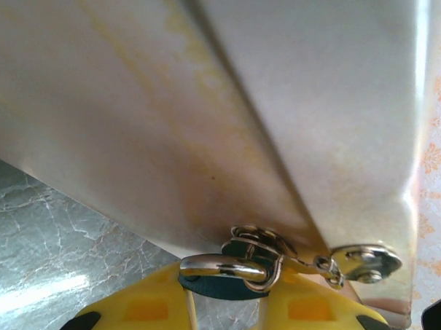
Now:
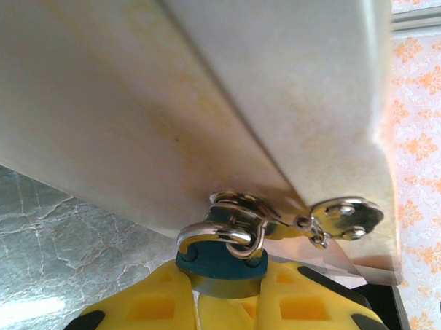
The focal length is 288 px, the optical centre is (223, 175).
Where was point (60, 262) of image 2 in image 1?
[78, 234]
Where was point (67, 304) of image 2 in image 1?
[92, 276]
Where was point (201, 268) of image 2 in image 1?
moved
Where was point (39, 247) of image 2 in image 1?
[53, 219]
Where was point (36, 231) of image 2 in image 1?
[46, 203]
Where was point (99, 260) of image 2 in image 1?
[118, 229]
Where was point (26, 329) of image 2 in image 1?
[55, 304]
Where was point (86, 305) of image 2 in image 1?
[112, 276]
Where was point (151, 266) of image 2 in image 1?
hidden
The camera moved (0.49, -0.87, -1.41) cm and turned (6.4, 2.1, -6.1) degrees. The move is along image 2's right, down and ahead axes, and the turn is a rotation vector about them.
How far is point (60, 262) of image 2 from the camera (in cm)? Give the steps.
Match in image 1: (78, 234)
Lens distortion: small
Corrected for the turn = (78, 234) rotated by (-6.4, -2.1, 6.1) degrees = (53, 253)
Parallax in y = 253 - 262 = -9 px, too small to triangulate
Depth by eye ~ 13.7 cm
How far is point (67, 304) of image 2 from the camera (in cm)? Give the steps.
Match in image 1: (92, 276)
Lens distortion: small
Corrected for the turn = (92, 276) rotated by (-6.4, -2.1, 6.1) degrees = (60, 300)
Parallax in x = 60 - 67 = -7 px, too small to triangulate
Depth by eye ~ 14.3 cm
